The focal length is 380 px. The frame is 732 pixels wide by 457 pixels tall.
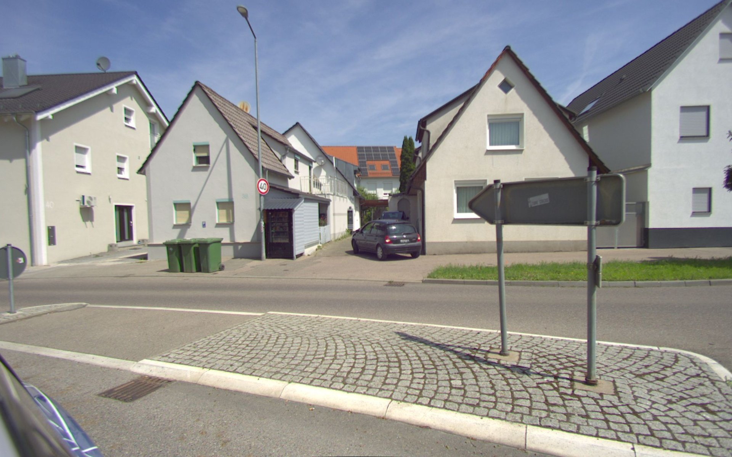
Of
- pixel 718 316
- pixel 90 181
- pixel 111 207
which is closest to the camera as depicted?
pixel 718 316

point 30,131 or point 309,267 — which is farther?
point 30,131

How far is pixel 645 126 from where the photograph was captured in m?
14.7

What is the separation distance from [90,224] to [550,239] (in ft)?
68.0

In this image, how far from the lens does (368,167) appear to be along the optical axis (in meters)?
51.2

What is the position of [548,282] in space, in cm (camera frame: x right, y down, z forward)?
(415, 117, 838)

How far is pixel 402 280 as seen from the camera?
9538 millimetres

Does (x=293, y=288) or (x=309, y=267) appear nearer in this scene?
(x=293, y=288)

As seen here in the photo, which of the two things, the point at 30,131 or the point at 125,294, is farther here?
the point at 30,131

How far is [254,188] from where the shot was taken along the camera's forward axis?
15.4 m

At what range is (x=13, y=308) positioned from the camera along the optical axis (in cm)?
784

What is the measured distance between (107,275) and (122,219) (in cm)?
990

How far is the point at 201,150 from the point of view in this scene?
15.8 meters

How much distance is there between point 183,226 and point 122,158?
8656 mm

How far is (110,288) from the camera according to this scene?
401 inches

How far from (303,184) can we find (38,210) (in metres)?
12.0

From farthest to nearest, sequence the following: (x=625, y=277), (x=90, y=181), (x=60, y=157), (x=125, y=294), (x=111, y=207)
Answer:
1. (x=111, y=207)
2. (x=90, y=181)
3. (x=60, y=157)
4. (x=125, y=294)
5. (x=625, y=277)

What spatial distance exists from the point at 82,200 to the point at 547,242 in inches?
801

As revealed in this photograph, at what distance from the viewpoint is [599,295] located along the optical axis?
7.22m

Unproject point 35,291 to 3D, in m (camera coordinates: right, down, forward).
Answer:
(-8.60, 1.66, 10.07)

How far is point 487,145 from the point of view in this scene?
14.7 metres

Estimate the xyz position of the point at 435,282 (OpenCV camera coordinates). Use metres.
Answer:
(1.79, 1.28, 9.06)

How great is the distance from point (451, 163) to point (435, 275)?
652 centimetres
